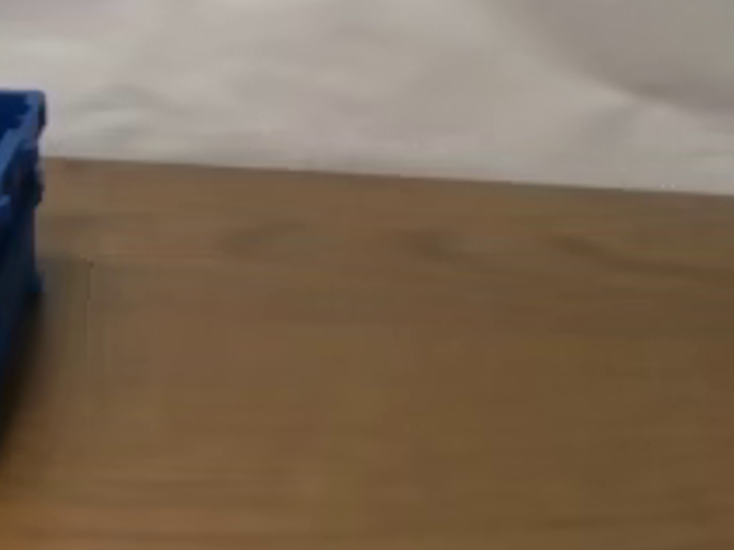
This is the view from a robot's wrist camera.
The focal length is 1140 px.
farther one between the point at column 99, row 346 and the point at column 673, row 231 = point at column 673, row 231
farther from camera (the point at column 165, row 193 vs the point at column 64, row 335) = point at column 165, row 193
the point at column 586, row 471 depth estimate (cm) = 40.6
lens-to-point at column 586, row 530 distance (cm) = 37.6
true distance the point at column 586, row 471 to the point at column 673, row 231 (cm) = 22.5
